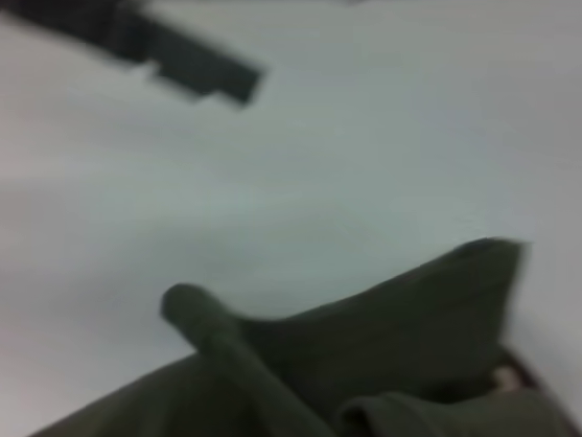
From this vantage point, how far off is point <450, 32>? Use inches. A rough figure will do. Tell me briefly.
Answer: 28 inches.
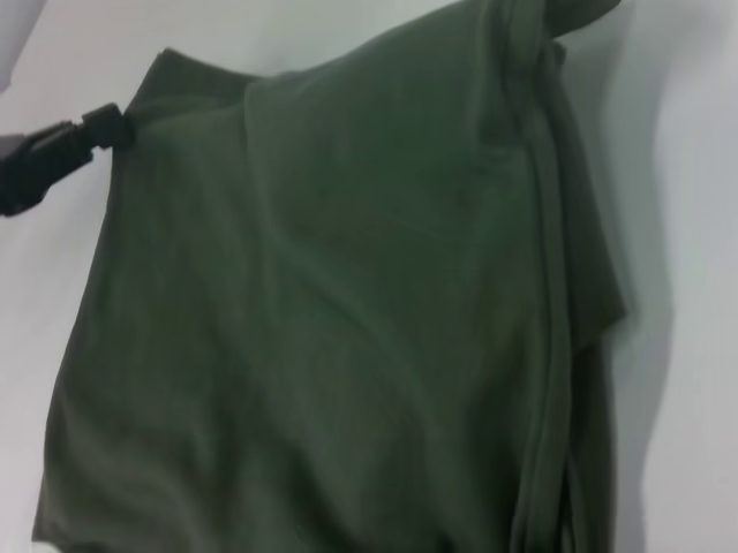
From this vantage point, how far off is point <81, 378>? Use inches. A rough figure will do. Tell me briefly.
Answer: 13 inches.
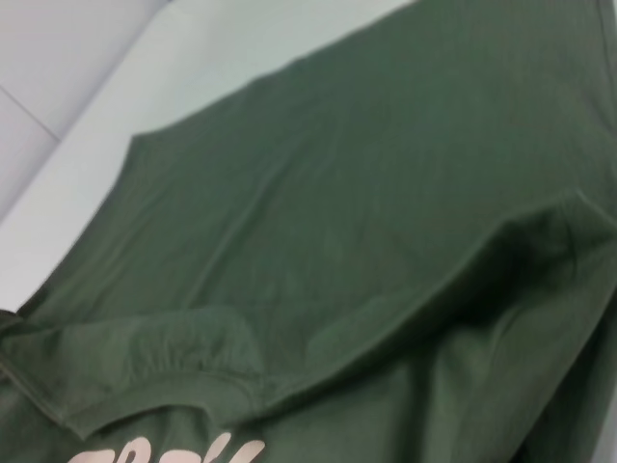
From this vantage point, how far off is the cloth at <337, 242>? Use inches. A rough figure will do. Tell me briefly.
Answer: 15 inches.
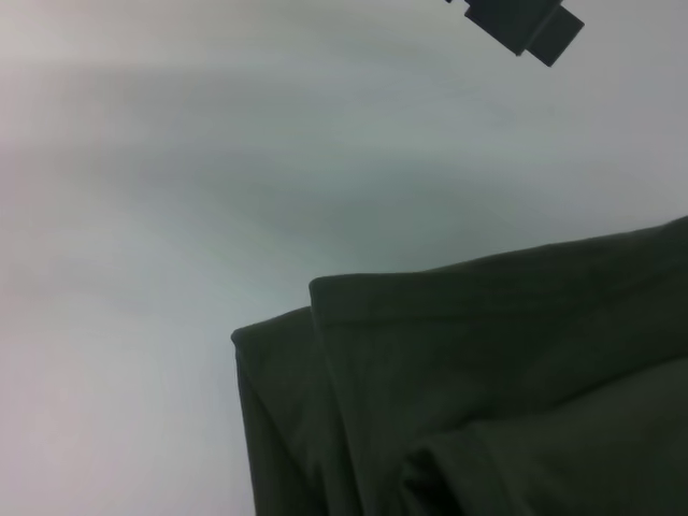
From this vantage point, how far off is point <291, 373>? Use inches. A rough figure will do. Tell me briefly.
Answer: 10 inches.
